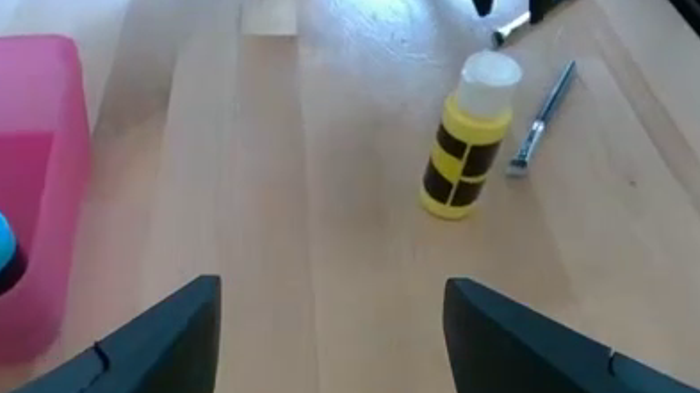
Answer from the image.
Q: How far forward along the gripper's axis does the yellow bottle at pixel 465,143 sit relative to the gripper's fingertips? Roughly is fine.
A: Looks like 8in.
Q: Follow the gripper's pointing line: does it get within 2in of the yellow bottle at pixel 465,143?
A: no
